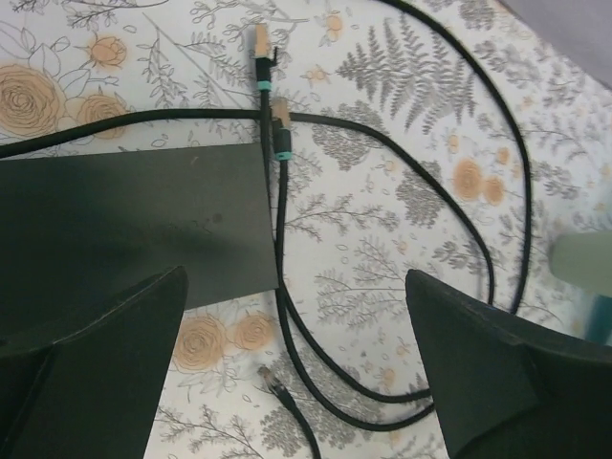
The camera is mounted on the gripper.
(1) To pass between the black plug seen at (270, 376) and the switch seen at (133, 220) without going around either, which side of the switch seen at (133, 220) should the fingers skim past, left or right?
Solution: right
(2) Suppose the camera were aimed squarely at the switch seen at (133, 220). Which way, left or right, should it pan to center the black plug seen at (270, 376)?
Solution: right
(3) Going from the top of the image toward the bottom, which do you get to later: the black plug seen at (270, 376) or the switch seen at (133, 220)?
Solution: the black plug
